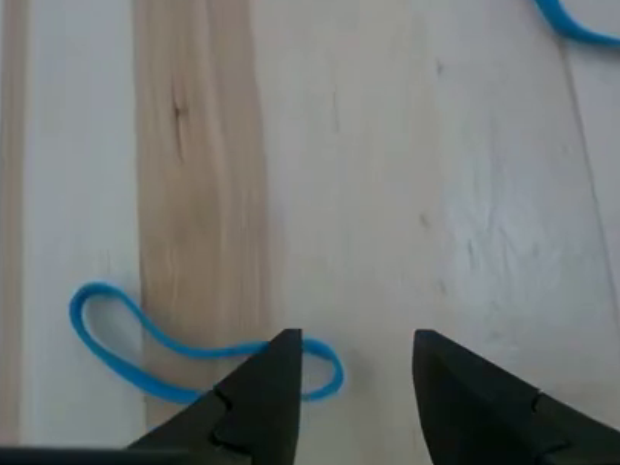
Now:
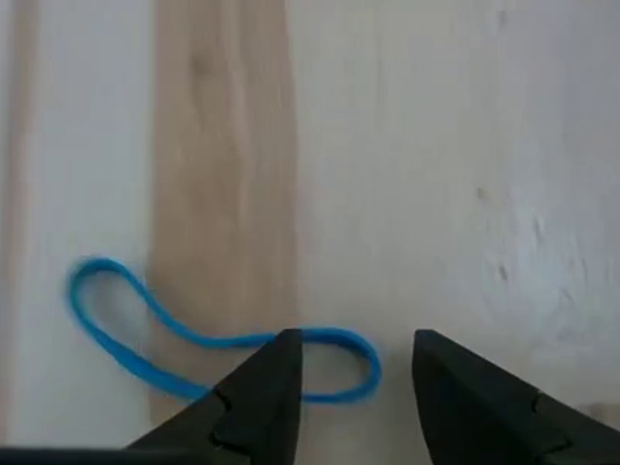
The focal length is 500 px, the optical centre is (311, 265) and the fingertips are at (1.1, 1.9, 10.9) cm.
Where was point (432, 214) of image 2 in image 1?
[383, 238]
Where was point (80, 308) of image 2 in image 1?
[83, 326]
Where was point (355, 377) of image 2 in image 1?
[323, 376]
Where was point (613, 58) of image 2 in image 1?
[530, 105]
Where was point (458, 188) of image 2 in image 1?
[405, 215]
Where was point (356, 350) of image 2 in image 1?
[319, 354]
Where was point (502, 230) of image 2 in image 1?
[442, 250]
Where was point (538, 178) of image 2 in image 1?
[470, 205]
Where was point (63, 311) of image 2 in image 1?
[69, 328]
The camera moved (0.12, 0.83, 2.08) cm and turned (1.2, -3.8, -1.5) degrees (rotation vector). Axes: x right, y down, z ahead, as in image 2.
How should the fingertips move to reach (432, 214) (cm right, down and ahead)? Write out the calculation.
Match in image 1: (383, 238)
Lens distortion: small
Without the rotation = (383, 238) rotated by (-1.2, 3.8, 1.5) degrees = (418, 251)
Shift in y = 251 - 214 = 37 px
Pixels from centre = 251 - 265 = -14 px
Depth = (focal length × move down - pixels from centre × move ahead) / shift = (500 × 0.83 - (-14) × 2.08) / 37 = (415 - (-29.12)) / 37 = 444.12 / 37 = 12.0 cm
Right of the camera = (x - centre x) × depth / focal length = (432 - 311) × 12.0 / 500 = 2.9 cm
Down from the camera = (y - centre y) × depth / focal length = (214 - 265) × 12.0 / 500 = -1.2 cm
Offset = (right, down, depth) - fingertips = (2.9, -1.2, 12.0) - (1.1, 1.9, 10.9) = (1.8, -3.1, 1.1) cm
Between the fingers? no
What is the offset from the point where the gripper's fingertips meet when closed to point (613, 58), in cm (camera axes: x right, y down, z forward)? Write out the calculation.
Match in image 1: (530, 105)
Lens distortion: small
Without the rotation = (530, 105) rotated by (-1.2, 3.8, 1.5) degrees = (573, 118)
Shift in y = 118 - 58 = 60 px
Pixels from centre = 118 - 265 = -147 px
Depth = (focal length × move down - pixels from centre × move ahead) / shift = (500 × 0.83 - (-147) × 2.08) / 60 = (415 - (-305.76)) / 60 = 720.76 / 60 = 12.0 cm
Right of the camera = (x - centre x) × depth / focal length = (613 - 311) × 12.0 / 500 = 7.2 cm
Down from the camera = (y - centre y) × depth / focal length = (58 - 265) × 12.0 / 500 = -5.0 cm
Offset = (right, down, depth) - fingertips = (7.2, -5.0, 12.0) - (1.1, 1.9, 10.9) = (6.1, -6.9, 1.1) cm
Between the fingers? no
